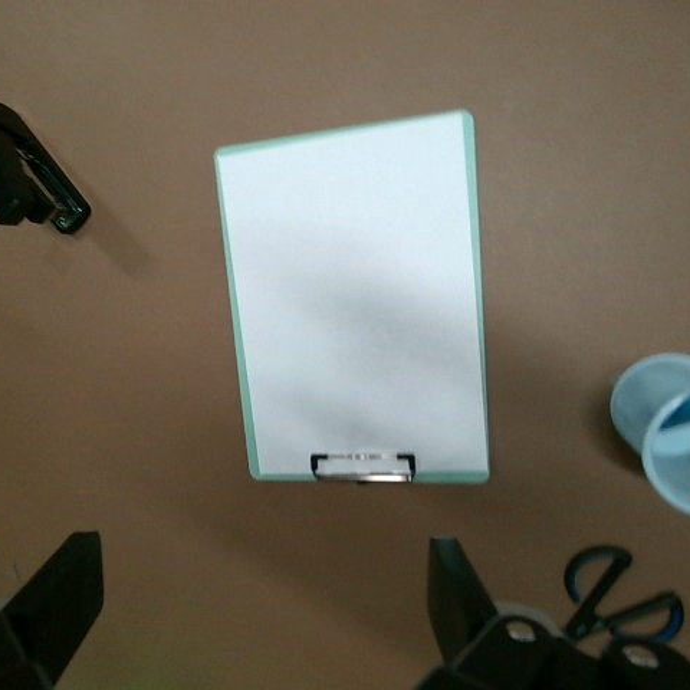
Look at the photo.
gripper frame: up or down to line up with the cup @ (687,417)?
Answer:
For pointing at the cup @ (687,417), the required vertical shift in the gripper frame is down.
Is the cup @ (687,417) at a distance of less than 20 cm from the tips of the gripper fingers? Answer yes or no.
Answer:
No
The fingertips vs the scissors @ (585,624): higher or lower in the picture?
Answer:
The fingertips are higher in the picture.
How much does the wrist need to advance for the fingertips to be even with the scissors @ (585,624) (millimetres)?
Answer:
The scissors @ (585,624) is 289 mm ahead.
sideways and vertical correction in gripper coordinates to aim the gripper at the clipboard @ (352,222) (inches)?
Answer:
It's 2.1 in to the right and 5.1 in up.
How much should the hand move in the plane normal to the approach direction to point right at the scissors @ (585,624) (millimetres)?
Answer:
The sideways and vertical offset from the gripper's axis to the scissors @ (585,624) is 255 mm to the right and 216 mm down.
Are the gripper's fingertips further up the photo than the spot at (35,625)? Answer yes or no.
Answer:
Yes.
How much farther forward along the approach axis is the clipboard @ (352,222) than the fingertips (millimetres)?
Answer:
327 mm ahead.
